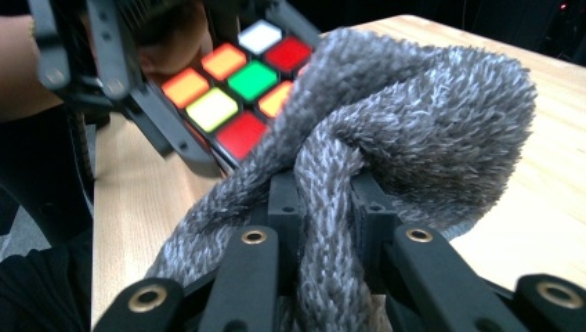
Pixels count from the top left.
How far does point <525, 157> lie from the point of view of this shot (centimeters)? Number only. 27.6
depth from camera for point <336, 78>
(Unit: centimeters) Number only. 8.0
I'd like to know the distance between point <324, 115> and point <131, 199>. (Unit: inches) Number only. 9.5
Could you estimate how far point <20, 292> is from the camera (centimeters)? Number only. 25.3
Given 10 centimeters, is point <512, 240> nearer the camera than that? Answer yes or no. No
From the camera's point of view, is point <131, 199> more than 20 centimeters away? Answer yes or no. Yes
